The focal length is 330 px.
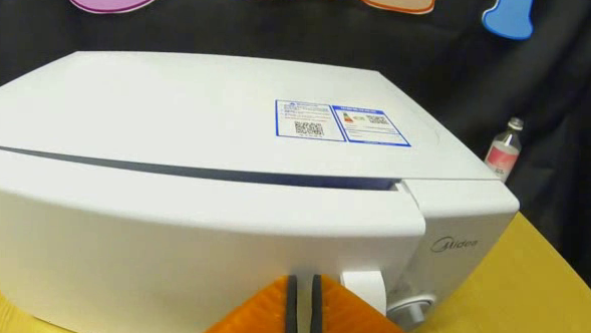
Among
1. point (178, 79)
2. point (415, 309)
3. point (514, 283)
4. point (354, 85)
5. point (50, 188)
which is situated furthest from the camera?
point (514, 283)

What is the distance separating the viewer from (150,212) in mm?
114

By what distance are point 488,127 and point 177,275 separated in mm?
666

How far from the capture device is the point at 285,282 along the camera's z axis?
0.436 feet

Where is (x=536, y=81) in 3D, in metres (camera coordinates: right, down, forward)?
(0.509, -0.193, 0.514)

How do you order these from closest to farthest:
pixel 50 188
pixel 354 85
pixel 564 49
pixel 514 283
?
pixel 50 188 → pixel 354 85 → pixel 514 283 → pixel 564 49

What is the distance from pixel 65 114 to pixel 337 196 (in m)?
0.17

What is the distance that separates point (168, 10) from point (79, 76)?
0.33 meters

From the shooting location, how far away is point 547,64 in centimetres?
48.0

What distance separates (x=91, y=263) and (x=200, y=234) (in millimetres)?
74

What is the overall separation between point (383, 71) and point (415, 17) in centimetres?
12.8

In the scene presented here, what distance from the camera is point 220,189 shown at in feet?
0.42

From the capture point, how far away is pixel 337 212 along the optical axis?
0.13m

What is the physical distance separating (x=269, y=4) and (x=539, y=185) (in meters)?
0.84

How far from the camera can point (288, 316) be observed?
0.11 meters

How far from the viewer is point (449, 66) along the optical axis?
1.726ft

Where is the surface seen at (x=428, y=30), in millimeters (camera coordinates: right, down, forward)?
(236, -270, 484)

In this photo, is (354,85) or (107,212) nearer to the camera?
(107,212)

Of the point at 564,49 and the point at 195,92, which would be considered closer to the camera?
the point at 195,92

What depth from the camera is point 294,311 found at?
4.40 inches

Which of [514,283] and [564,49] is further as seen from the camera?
[564,49]

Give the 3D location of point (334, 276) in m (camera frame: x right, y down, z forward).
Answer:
(0.018, 0.059, 0.142)

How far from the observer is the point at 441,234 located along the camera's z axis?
0.15 m
